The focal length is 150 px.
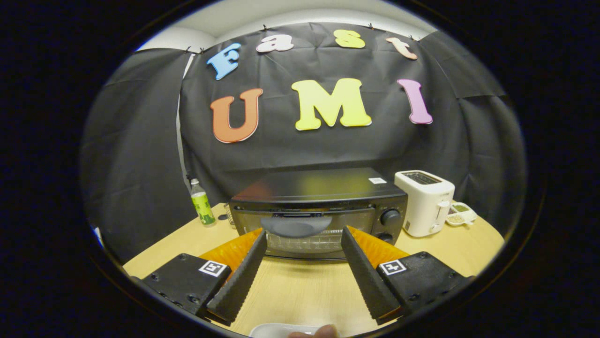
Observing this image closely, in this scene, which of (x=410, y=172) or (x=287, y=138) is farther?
(x=287, y=138)

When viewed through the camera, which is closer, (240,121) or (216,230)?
(216,230)

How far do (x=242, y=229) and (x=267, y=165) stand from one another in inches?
16.81

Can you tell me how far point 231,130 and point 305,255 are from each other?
0.672 meters

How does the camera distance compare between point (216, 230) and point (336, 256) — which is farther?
point (216, 230)

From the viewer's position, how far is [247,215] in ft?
0.830

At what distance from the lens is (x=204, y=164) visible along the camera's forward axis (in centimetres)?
67.6

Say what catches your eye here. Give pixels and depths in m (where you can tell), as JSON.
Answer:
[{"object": "white dish", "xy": [276, 330]}, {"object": "small glass", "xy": [229, 216]}, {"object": "wooden table", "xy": [300, 286]}, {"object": "black toaster oven", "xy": [319, 211], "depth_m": 0.231}, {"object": "green-labelled bottle", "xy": [201, 203], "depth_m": 0.419}, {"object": "white pop-up toaster", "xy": [425, 202], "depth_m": 0.255}]

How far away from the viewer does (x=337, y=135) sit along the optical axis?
2.056 feet

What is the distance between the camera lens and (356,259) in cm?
9.3

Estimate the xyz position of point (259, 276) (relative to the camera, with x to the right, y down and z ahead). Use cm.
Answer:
(-9.7, 26.5, 23.9)

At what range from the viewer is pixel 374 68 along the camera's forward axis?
563 millimetres

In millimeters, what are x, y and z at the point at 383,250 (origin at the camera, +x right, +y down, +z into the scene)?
(61, 71, 88)

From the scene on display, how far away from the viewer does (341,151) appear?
0.631 metres

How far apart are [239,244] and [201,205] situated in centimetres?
43.6

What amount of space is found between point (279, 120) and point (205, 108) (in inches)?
18.19

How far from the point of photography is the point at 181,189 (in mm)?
637

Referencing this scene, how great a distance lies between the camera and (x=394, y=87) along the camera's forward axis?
0.553 metres
